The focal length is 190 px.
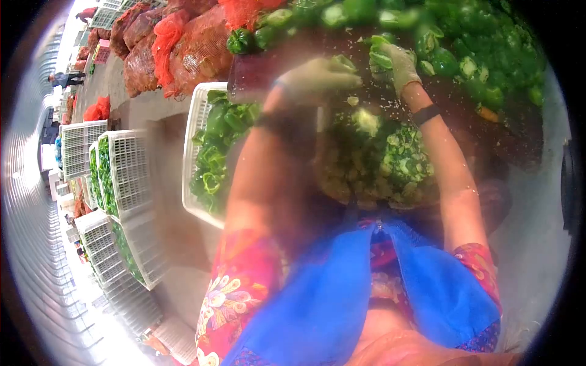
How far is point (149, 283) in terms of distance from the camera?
0.784 metres

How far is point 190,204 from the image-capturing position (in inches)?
28.23

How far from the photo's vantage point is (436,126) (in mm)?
240

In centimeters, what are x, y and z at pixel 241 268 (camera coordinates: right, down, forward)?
(-5.9, 9.8, 20.6)

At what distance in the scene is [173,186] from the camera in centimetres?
109.1

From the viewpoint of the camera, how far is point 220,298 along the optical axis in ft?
0.556

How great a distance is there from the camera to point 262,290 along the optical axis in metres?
0.189

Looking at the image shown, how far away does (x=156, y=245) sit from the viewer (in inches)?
37.43

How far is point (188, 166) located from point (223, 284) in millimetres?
611

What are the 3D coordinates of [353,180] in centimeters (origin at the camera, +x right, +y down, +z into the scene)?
(19.8, -1.9, 56.3)

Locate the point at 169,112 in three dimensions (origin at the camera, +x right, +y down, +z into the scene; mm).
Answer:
(-734, -456, 909)

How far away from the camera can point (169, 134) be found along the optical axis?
0.958 meters

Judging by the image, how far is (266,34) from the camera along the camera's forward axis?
352mm
